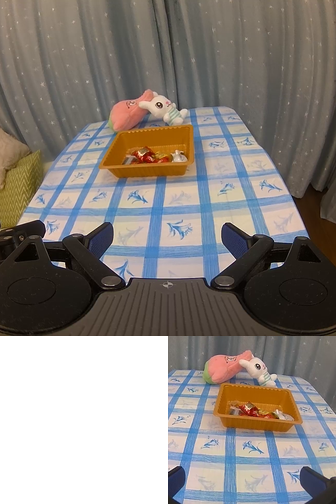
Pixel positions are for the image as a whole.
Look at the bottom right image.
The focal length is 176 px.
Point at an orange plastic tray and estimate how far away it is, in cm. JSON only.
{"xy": [259, 392], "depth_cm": 66.3}
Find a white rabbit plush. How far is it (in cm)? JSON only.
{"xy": [259, 370], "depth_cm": 73.8}
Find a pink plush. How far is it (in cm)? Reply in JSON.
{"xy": [223, 369], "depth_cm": 73.4}
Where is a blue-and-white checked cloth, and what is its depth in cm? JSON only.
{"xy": [238, 450], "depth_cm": 48.0}
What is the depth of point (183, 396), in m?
0.684
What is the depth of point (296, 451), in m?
0.497
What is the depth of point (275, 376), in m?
0.807
